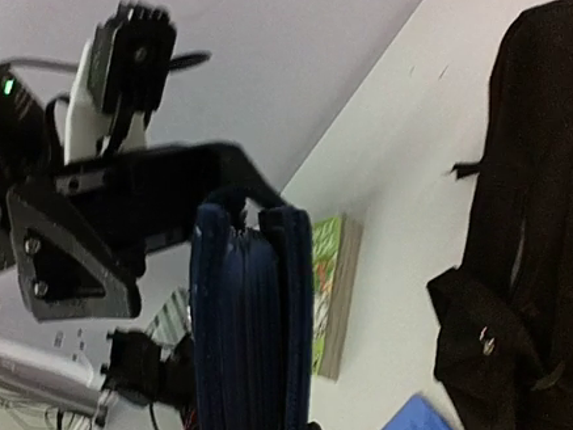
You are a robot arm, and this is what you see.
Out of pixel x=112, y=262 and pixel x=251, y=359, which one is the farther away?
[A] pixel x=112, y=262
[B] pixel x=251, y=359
A
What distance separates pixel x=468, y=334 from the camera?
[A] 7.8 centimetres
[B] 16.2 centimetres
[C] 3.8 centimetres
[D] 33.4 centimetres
D
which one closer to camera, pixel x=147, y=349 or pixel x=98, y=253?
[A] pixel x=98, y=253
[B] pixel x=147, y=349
A
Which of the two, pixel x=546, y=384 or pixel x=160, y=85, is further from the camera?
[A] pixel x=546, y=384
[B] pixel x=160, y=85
A
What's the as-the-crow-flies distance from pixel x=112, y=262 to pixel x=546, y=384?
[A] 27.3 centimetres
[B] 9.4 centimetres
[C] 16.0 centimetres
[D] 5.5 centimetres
A
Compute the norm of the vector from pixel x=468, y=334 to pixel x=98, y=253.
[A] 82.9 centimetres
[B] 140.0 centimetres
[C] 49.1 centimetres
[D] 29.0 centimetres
D
